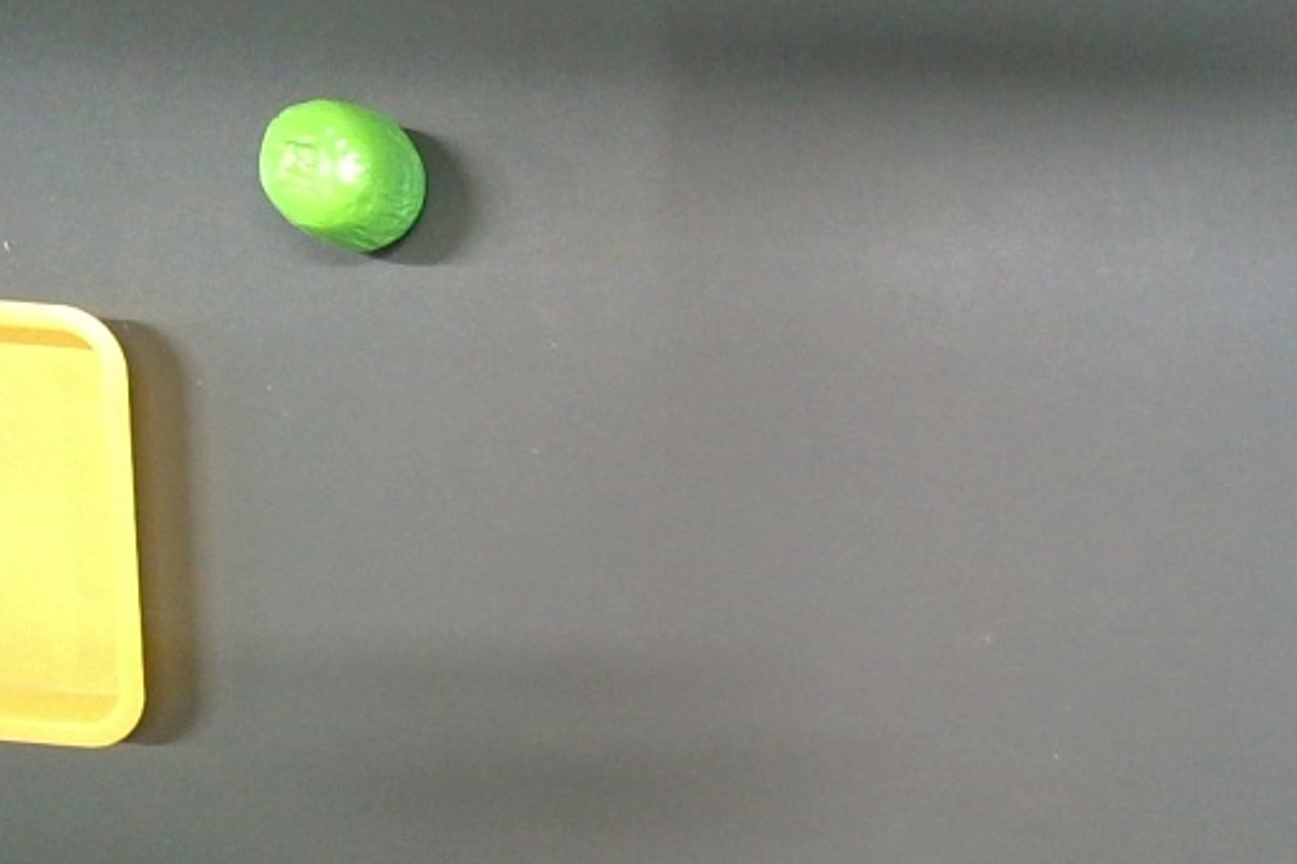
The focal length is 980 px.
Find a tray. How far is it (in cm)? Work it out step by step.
Pixel: (54, 709)
Opposite edges: (61, 306), (61, 744)
Apparent size = 744 − 306 = 438 px
Actual size ≈ 26.2 cm
Distance from the camera = focal length × actual size / apparent size = 980 × 26.2 / 438 = 58.6 cm
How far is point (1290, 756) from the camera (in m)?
0.588
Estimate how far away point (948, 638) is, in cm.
58.4
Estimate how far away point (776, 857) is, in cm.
61.4
